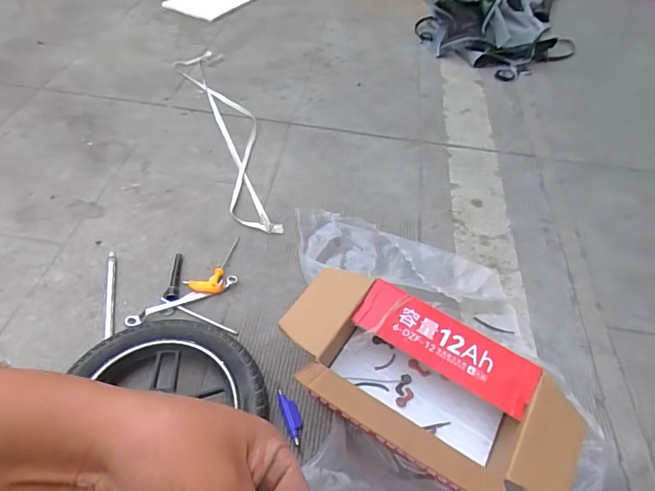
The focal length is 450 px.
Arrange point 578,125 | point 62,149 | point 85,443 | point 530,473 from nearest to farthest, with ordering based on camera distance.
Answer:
1. point 85,443
2. point 530,473
3. point 62,149
4. point 578,125

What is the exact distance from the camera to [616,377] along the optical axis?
91.2cm

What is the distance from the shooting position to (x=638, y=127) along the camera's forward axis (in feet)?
5.583

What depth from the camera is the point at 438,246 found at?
1.115m

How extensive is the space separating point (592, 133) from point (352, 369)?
53.70 inches

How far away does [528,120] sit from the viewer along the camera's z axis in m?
1.564

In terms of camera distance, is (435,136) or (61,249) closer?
(61,249)

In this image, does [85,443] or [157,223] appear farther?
[157,223]

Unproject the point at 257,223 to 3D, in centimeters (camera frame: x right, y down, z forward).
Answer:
(-17.3, -5.5, 111.9)

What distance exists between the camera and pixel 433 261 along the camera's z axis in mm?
1063

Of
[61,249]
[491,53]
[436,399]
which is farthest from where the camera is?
[491,53]

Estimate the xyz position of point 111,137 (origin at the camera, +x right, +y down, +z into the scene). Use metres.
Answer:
(-0.631, -0.317, 1.323)

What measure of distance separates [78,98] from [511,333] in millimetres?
1468

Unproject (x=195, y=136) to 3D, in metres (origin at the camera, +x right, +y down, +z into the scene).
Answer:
(-0.403, -0.332, 1.376)

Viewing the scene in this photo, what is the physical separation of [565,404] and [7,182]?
4.470 ft

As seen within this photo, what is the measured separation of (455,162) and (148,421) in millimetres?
1311

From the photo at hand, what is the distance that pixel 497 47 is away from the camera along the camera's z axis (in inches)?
73.29

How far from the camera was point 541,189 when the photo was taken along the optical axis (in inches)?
51.56

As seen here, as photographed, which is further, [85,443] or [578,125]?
[578,125]

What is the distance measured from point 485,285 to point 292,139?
0.743 meters

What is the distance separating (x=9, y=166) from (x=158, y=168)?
38.1cm

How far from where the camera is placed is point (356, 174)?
1282 mm

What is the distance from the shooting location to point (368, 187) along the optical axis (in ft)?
4.098
